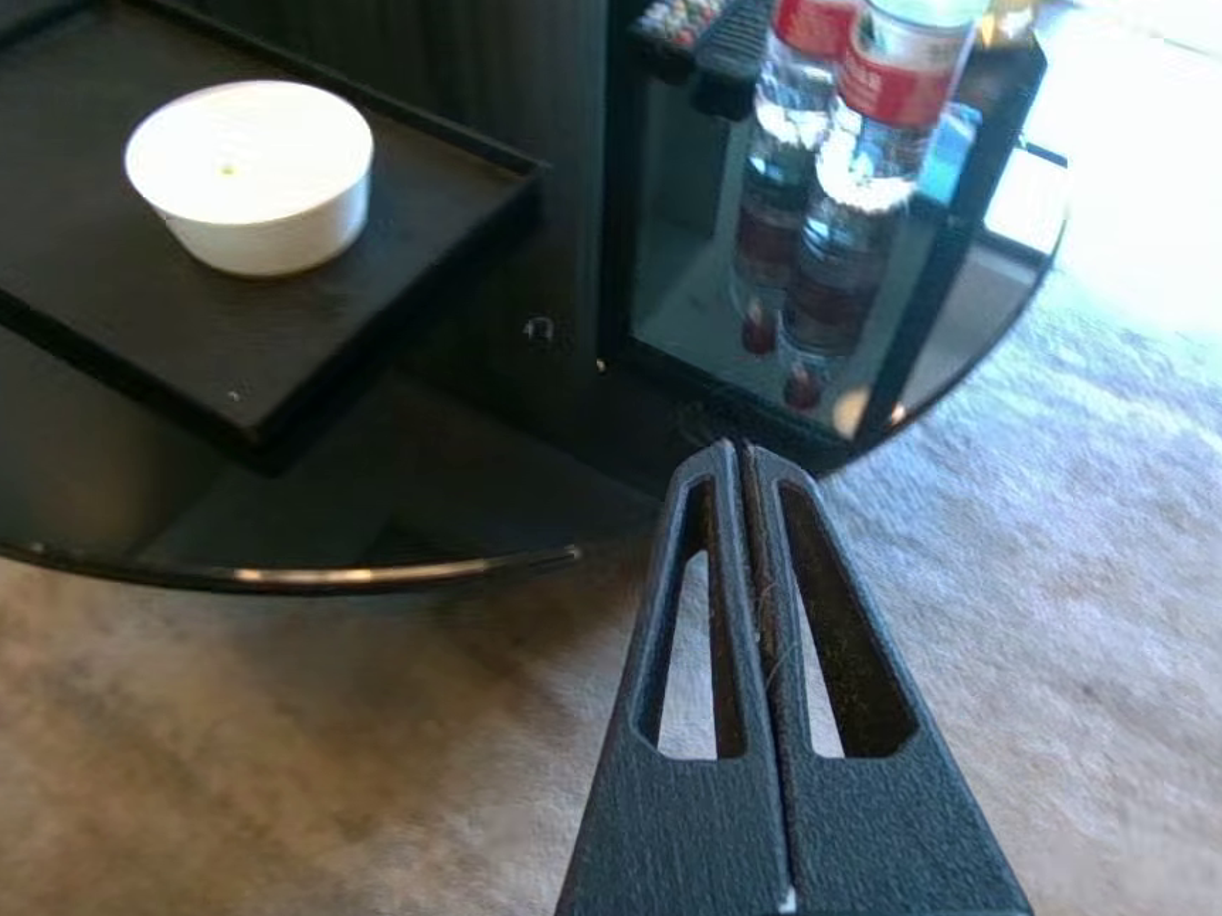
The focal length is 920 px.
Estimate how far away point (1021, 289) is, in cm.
53.8
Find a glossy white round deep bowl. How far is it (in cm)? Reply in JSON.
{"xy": [251, 153], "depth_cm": 50.0}
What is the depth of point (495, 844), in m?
0.74
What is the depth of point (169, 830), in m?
0.72
